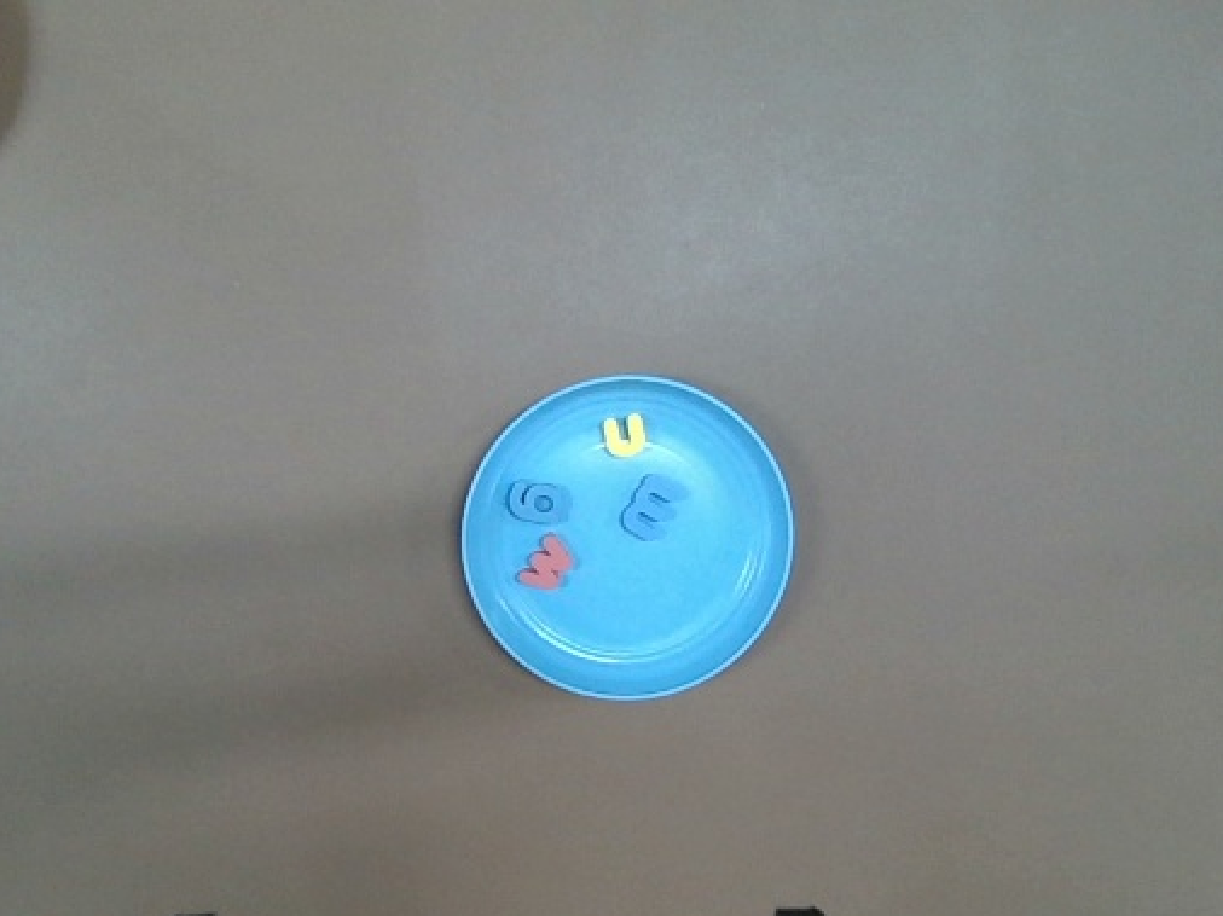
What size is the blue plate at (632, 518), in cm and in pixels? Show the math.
Real size ≈ 19.7 cm
Edges: (462, 537), (793, 537)
Apparent size = 793 - 462 = 331 px
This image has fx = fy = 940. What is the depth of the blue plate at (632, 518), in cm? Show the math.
Depth = focal length · real size / apparent size = 940 · 19.7 / 331 = 55.9 cm
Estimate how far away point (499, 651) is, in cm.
59.8
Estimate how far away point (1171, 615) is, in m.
0.588
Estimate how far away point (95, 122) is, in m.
0.526
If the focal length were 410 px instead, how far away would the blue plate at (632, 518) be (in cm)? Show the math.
Depth = focal length · real size / apparent size = 410 · 19.7 / 331 = 24.4 cm
